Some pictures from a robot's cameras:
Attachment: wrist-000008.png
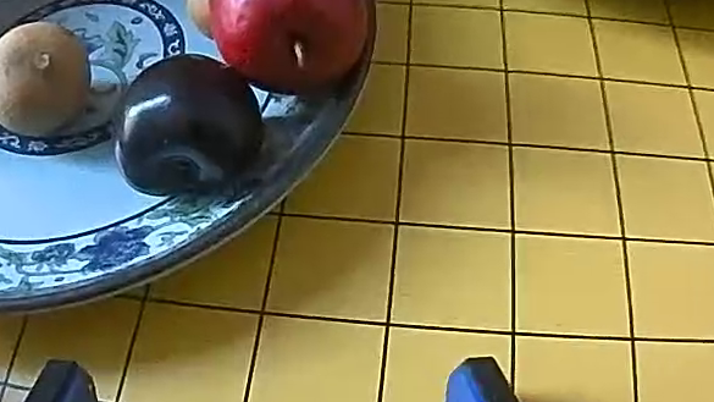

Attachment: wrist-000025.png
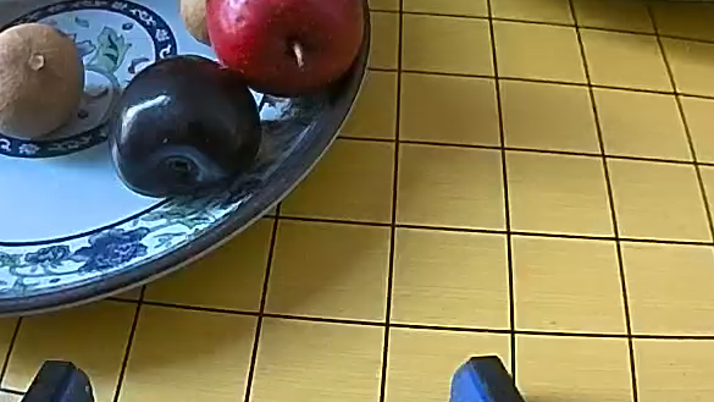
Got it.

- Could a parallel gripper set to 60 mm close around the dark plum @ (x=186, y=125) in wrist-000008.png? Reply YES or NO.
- YES
